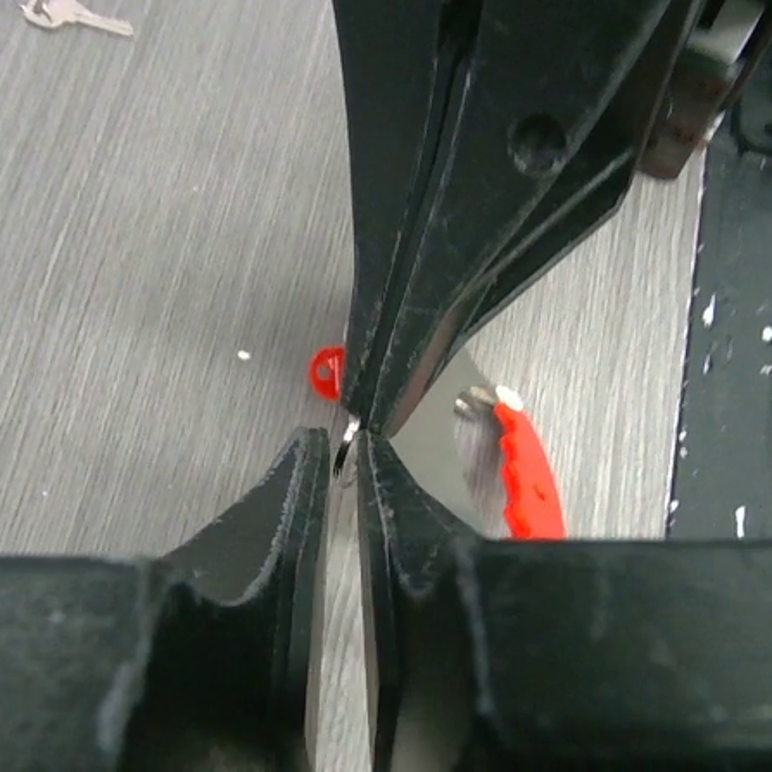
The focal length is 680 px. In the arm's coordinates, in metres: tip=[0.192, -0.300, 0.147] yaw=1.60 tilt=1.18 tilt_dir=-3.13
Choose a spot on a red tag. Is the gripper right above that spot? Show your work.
Red tag: pixel (527, 470)
Where the gripper would land: (330, 503)
Gap right in the image ≈ 0.079 m
Gap up in the image ≈ 0.012 m
Image right, in the arm's axes = (cos(yaw), sin(yaw)) = (cos(1.60), sin(1.60)) = (-0.029, 1.000)
Image up, in the arm's axes = (-sin(yaw), cos(yaw)) = (-1.000, -0.029)
Move = gap right × image right + gap up × image up = 0.079 × (-0.029, 1.000) + 0.012 × (-1.000, -0.029) = (-0.014, 0.079) m
New position = tip + move = (0.192, -0.300) + (-0.014, 0.079) = (0.178, -0.221) m
Distance to move = √((-0.014)² + 0.079²) = 0.080 m
Lined up (within 0.02 m)? 0.080 ≥ 0.02, so no
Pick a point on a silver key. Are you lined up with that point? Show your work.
Silver key: pixel (69, 9)
Where the gripper would land: (330, 503)
Gap right in the image ≈ -0.129 m
Gap up in the image ≈ 0.233 m
Image right, in the arm's axes = (cos(yaw), sin(yaw)) = (cos(1.60), sin(1.60)) = (-0.029, 1.000)
Image up, in the arm's axes = (-sin(yaw), cos(yaw)) = (-1.000, -0.029)
Move = gap right × image right + gap up × image up = -0.129 × (-0.029, 1.000) + 0.233 × (-1.000, -0.029) = (-0.229, -0.136) m
New position = tip + move = (0.192, -0.300) + (-0.229, -0.136) = (-0.037, -0.436) m
Distance to move = √((-0.229)² + (-0.136)²) = 0.266 m
Lined up (within 0.02 m)? 0.266 ≥ 0.02, so no
